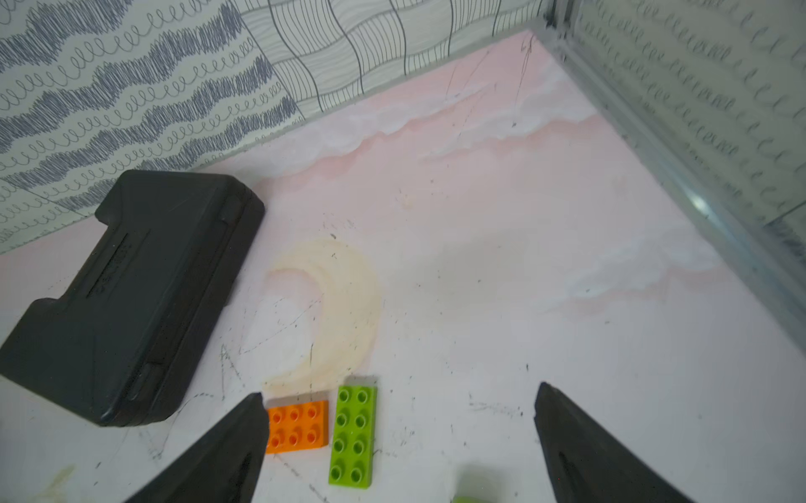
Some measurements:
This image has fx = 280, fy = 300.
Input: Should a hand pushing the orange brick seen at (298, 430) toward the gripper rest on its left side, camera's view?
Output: yes
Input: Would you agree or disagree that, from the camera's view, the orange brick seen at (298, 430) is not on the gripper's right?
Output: agree
